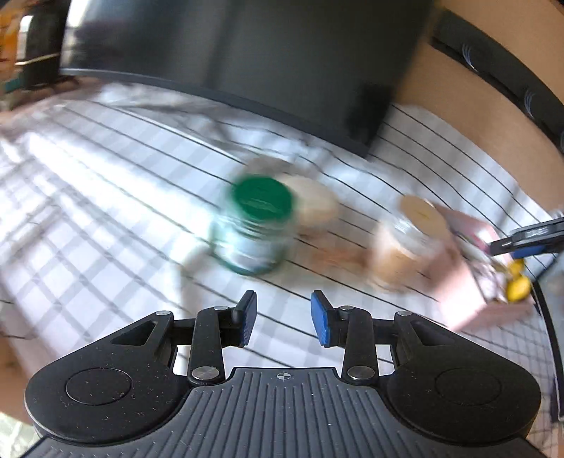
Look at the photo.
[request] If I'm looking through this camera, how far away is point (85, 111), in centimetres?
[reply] Close to 33.0 cm.
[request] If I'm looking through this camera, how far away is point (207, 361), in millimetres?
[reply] Somewhere near 65 mm.
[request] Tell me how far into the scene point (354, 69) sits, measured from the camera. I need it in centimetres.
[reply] Point (354, 69) sits about 28.8 cm away.
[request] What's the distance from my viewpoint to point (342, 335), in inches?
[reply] That's 3.9 in.
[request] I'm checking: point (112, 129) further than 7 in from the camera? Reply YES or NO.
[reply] YES
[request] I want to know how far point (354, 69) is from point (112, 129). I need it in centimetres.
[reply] About 35.8 cm.
